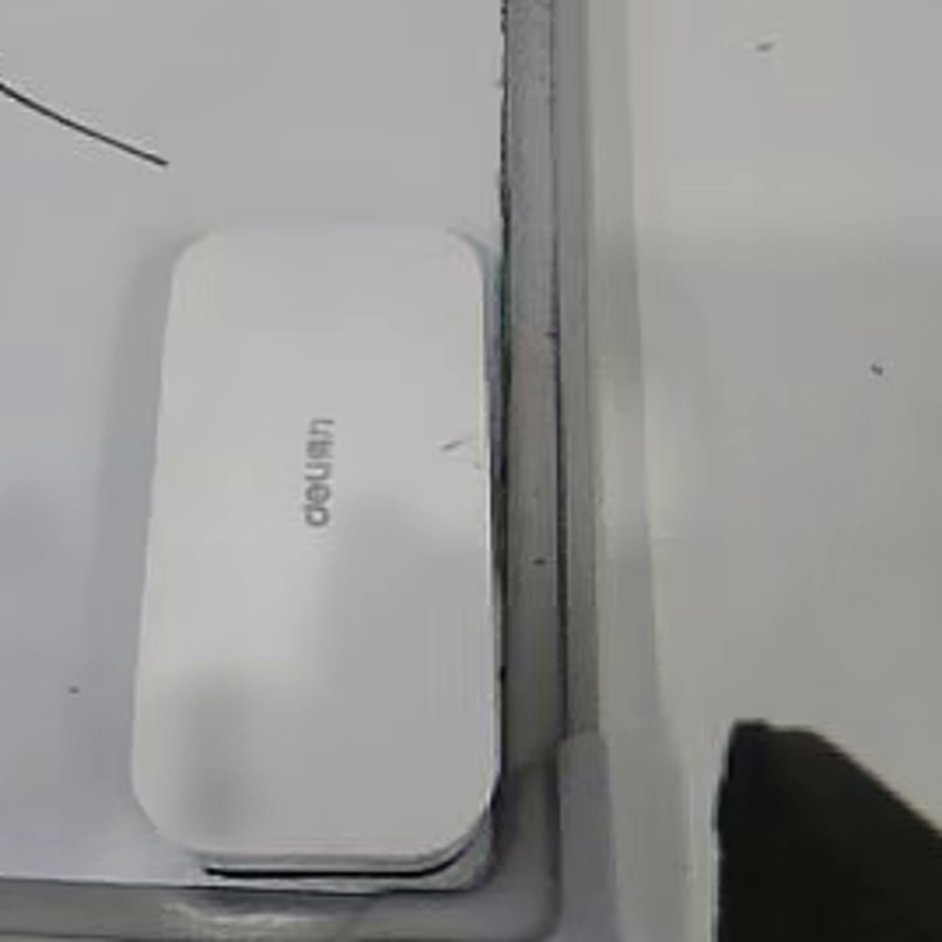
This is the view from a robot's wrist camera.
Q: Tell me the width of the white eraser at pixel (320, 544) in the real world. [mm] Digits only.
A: 58
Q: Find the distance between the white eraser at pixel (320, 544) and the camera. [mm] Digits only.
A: 288
